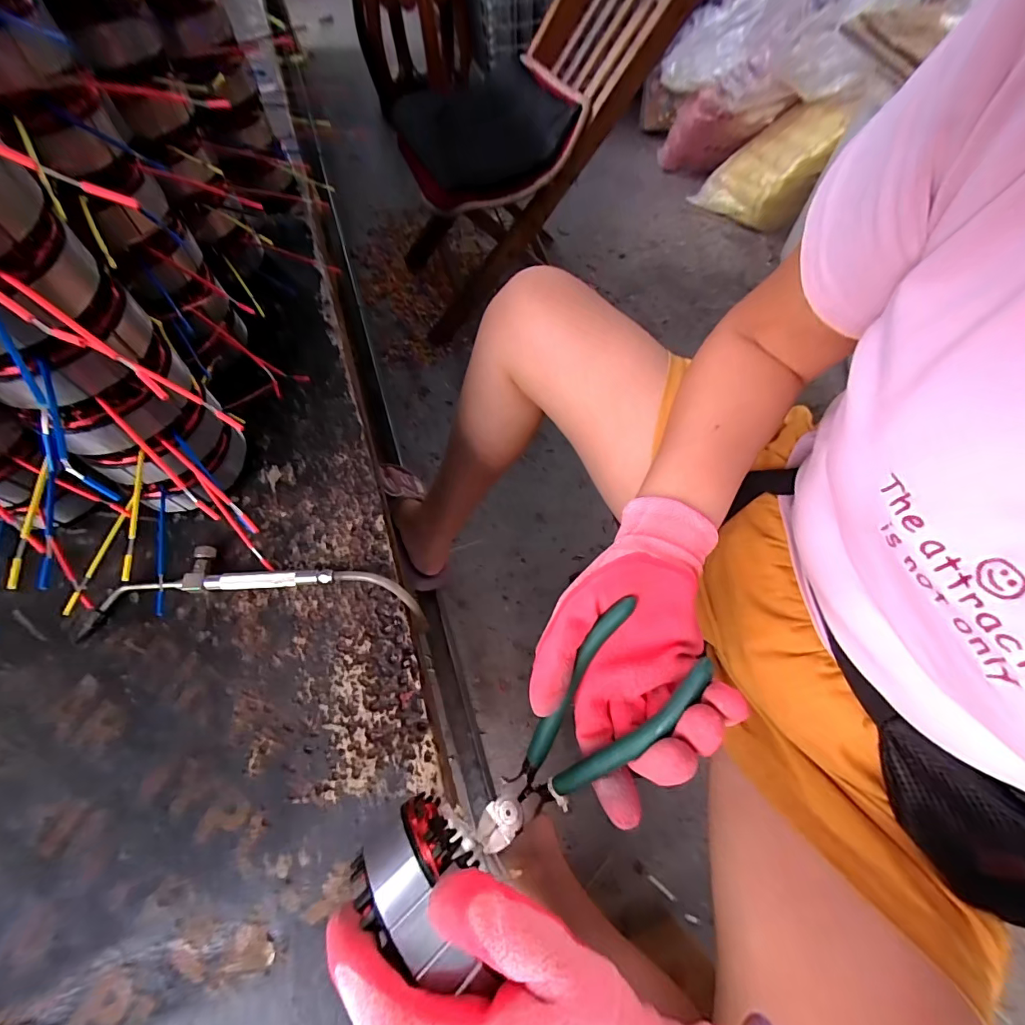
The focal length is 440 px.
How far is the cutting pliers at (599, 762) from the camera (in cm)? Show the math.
Opposite edges: (483, 851), (710, 660)
True span across the view ≈ 15.5 cm
Span in pixels = √((710 − 483)² + (851 − 660)²) = 297 px
Depth = focal length × true span ÷ span in pixels = 440 × 15.5 ÷ 297 = 23.0 cm
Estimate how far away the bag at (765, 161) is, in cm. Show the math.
Opposite edges: (844, 101), (733, 221)
True span across the view ≈ 44.6 cm
Span in pixels = √((844 − 733)² + (221 − 101)²) = 163 px
Depth = focal length × true span ÷ span in pixels = 440 × 44.6 ÷ 163 = 120.4 cm
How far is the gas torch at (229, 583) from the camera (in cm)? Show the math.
Opposite edges: (76, 634), (423, 618)
True span across the view ≈ 24.9 cm
Span in pixels = √((423 − 76)² + (634 − 618)²) = 347 px
Depth = focal length × true span ÷ span in pixels = 440 × 24.9 ÷ 347 = 31.6 cm
